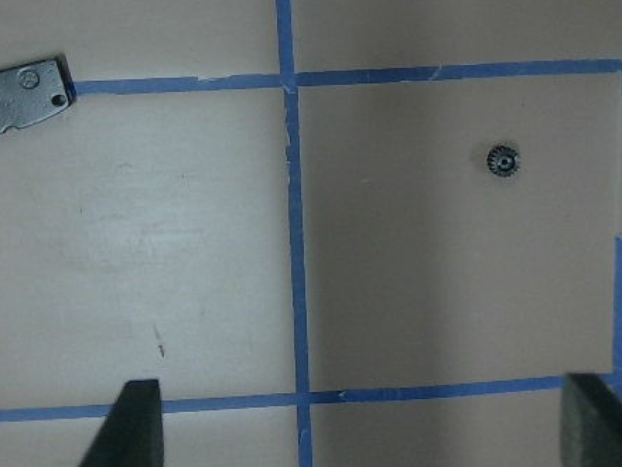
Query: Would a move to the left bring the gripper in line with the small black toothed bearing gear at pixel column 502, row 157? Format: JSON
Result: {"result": false}
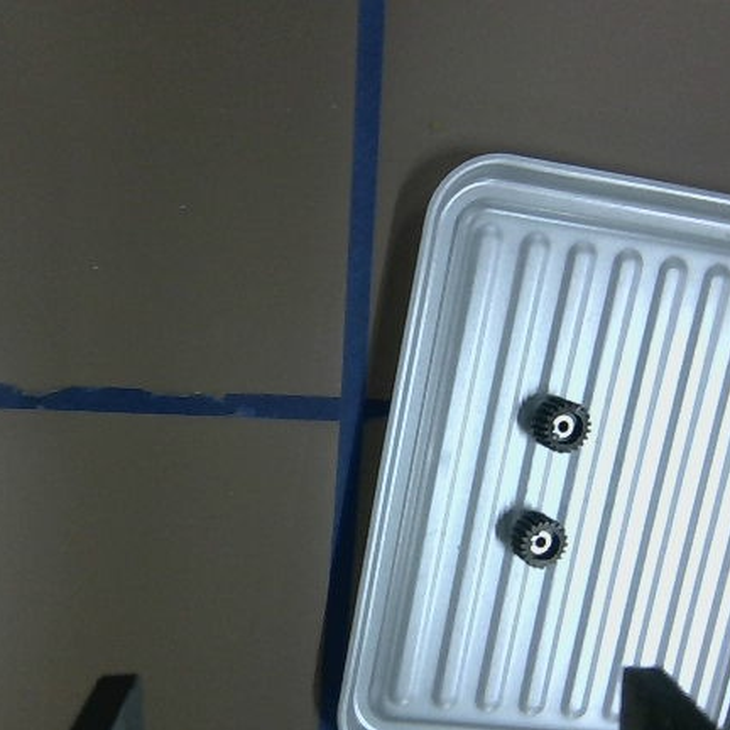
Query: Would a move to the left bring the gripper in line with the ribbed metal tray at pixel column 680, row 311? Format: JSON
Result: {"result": false}
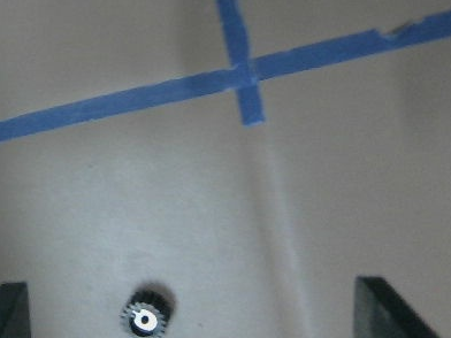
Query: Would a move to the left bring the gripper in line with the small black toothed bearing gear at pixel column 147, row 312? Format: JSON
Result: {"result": true}
